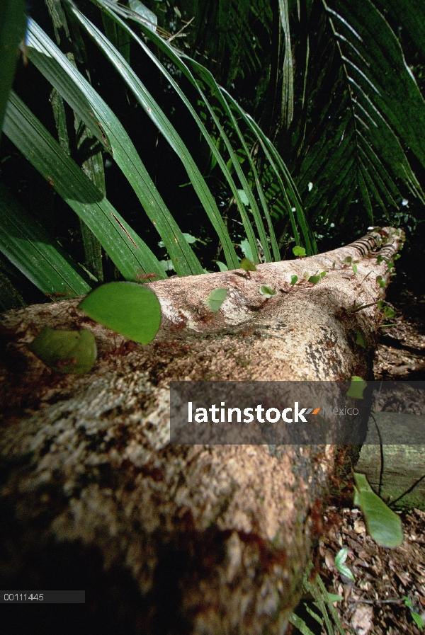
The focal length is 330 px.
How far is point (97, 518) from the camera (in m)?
0.13
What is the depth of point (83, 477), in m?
0.14
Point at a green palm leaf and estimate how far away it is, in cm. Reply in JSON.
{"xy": [110, 143], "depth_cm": 34.5}
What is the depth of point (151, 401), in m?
0.18
